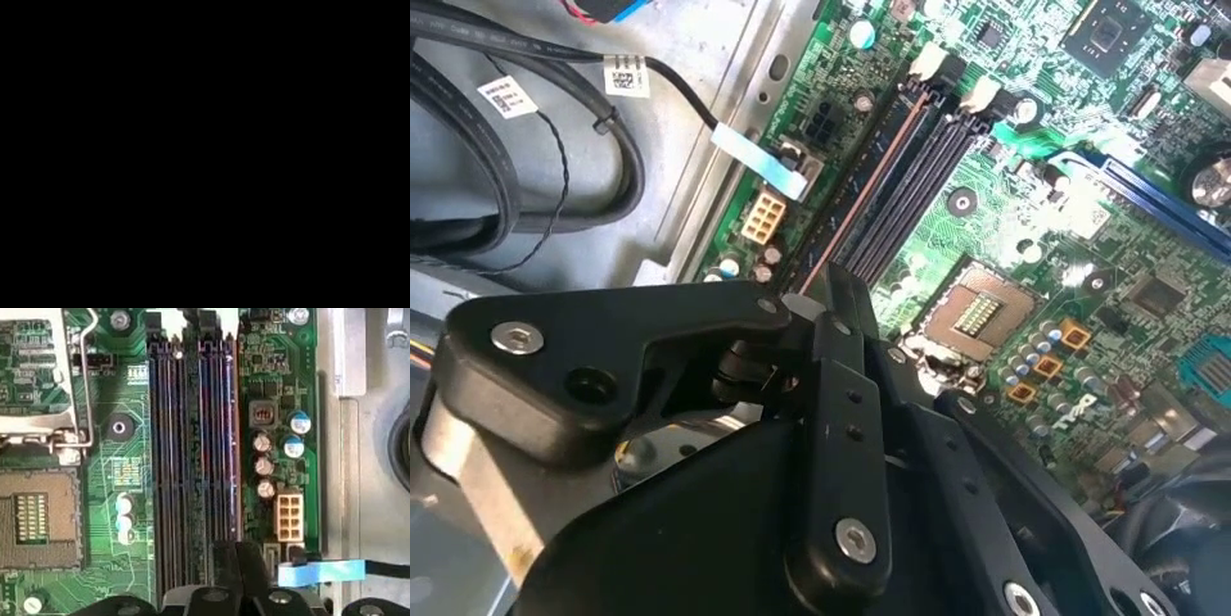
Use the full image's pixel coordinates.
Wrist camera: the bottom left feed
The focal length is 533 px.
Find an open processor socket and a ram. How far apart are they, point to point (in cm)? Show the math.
Open processor socket: pixel (26, 509), depth ≈ 21.7 cm
Ram: pixel (219, 453), depth ≈ 21.0 cm
Gap in the image plane ≈ 8.2 cm
Depth gap = 21.7 - 21.0 = 0.7 cm
Total distance = sqrt(gap in the image plane^2 + depth gap^2) = sqrt(8.2^2 + 0.7^2) = 8.2 cm
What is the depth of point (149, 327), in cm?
19.7
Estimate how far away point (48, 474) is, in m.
0.215
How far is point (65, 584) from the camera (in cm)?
21.9
